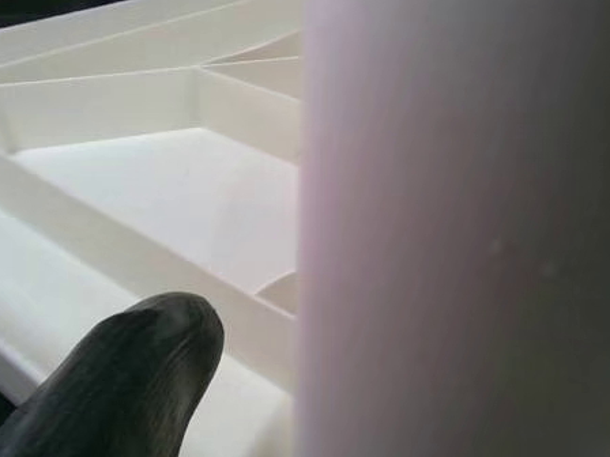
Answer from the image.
line length the point at column 70, row 446 to the point at column 590, row 80 (centimetres) = 8.8
lens-to-point at column 70, row 446 distance (centimetres) = 6.5
depth of the point at column 609, row 75 (centimetres) = 7.8
depth of the point at column 590, row 80 (centimetres) = 8.3
camera-to-point at column 159, row 426 distance (centimetres) = 7.3
estimated depth of the point at column 530, row 178 (centimetres) = 7.9
depth at the point at column 420, row 34 (centimetres) = 7.5
